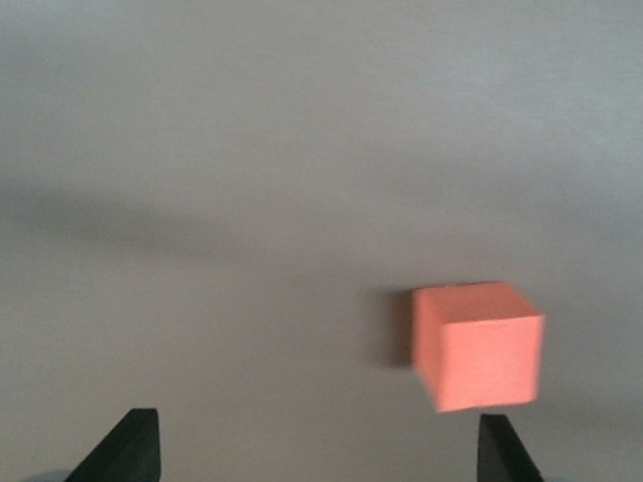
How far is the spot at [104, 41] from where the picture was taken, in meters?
0.308m.
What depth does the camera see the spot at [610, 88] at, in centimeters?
Looks like 33.1cm.
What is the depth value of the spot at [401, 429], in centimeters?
About 39.3cm.
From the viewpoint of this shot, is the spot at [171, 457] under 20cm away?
no
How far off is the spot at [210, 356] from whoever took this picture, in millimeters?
Estimated at 367mm.
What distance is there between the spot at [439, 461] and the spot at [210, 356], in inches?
The distance is about 7.5in.
